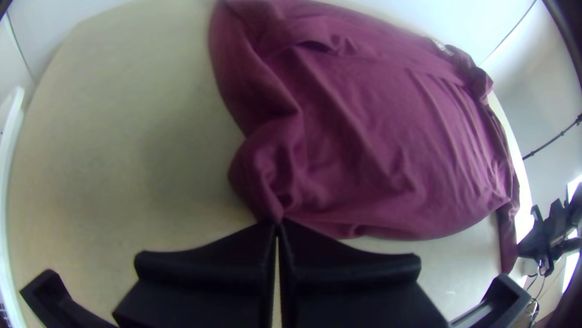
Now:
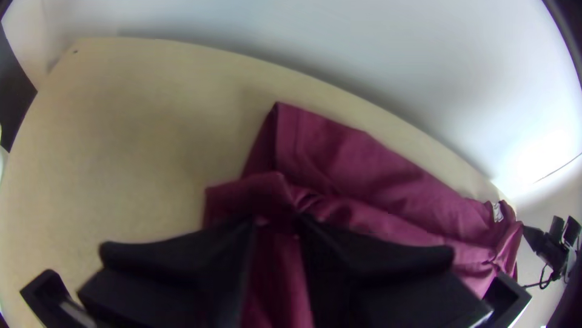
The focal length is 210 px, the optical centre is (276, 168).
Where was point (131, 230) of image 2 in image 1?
[149, 50]
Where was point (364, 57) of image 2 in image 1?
out of view
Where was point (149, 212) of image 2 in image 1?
[161, 40]
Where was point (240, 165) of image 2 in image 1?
[209, 13]
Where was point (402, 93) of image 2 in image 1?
out of view
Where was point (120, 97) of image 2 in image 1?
[128, 19]
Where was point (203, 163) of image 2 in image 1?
[188, 17]
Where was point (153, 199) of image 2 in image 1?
[162, 35]
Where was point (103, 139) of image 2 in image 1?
[123, 33]
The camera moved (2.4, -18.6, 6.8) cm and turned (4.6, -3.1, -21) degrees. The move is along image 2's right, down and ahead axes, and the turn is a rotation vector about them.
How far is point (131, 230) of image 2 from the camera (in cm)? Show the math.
Match in image 1: (149, 50)
Lens distortion: too large to triangulate
Depth by eye ≈ 11.0 cm
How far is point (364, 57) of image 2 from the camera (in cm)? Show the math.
Match in image 1: out of view, so can't triangulate
Depth by eye ≈ 26.2 cm
